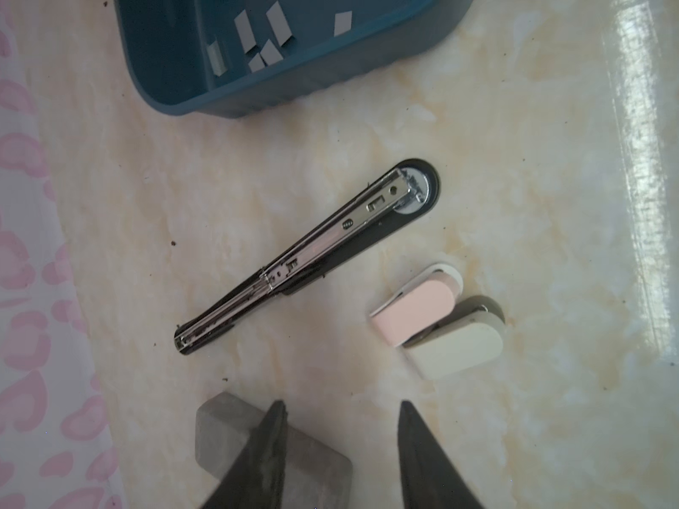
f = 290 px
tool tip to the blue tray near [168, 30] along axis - 9in.
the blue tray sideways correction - Left: 5in.
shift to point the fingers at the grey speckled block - Left: 1in, then down: 7in.
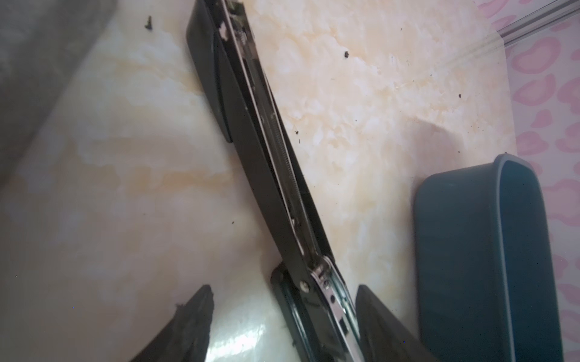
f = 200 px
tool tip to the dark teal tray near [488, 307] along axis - 1in.
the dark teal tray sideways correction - Right: 6in.
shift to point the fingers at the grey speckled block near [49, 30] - Left: 3in, then up: 4in.
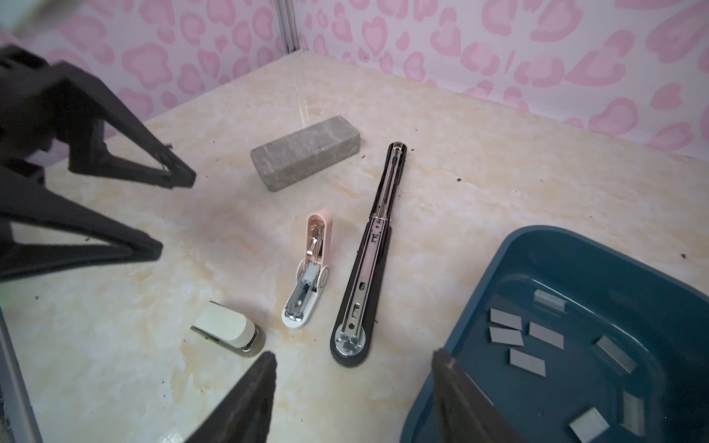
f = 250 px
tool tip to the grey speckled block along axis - 11in.
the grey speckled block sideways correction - Left: 3in.
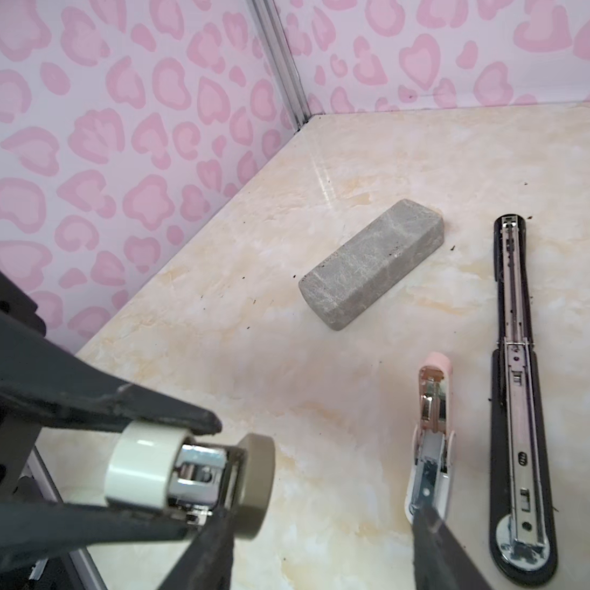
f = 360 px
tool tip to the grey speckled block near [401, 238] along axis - 12in.
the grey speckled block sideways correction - Right: 3in.
